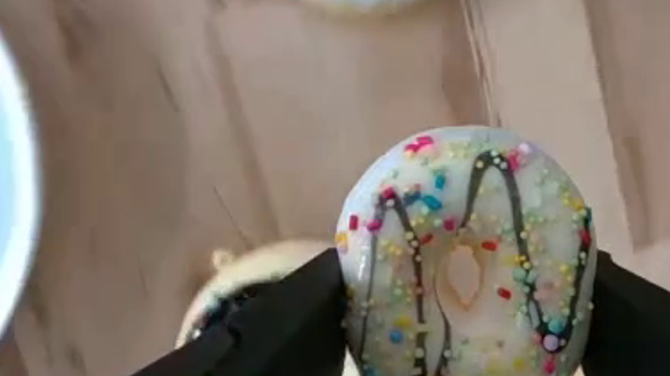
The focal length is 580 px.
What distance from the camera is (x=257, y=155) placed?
201 mm

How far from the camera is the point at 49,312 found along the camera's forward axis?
0.682 feet

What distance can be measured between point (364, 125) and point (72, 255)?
0.349ft

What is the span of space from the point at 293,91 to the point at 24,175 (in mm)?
83

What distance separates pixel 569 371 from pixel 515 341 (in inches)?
0.40

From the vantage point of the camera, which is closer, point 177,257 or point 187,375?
point 187,375

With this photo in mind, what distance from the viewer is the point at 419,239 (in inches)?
3.47

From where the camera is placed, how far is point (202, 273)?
0.21m

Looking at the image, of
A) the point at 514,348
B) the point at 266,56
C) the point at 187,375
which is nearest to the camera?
the point at 187,375

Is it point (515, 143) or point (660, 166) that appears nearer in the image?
point (515, 143)

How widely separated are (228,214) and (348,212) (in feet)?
0.38

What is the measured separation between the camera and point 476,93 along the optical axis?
0.651 feet

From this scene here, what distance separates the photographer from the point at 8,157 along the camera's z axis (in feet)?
0.60

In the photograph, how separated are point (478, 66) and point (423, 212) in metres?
0.12

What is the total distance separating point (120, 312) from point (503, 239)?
16.0 cm

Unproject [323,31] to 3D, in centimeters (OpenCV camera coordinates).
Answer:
(-0.3, -5.3, 19.7)

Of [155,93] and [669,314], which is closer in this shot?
[669,314]

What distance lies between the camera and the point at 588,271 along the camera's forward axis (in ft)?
0.28

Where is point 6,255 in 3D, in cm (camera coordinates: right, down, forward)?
(-9.5, 2.0, 18.3)

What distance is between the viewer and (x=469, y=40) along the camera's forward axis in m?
0.20

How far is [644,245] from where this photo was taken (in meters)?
0.20

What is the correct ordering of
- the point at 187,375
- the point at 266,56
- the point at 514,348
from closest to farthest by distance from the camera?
the point at 187,375, the point at 514,348, the point at 266,56

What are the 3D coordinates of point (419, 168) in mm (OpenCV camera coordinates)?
(14, -3, 91)
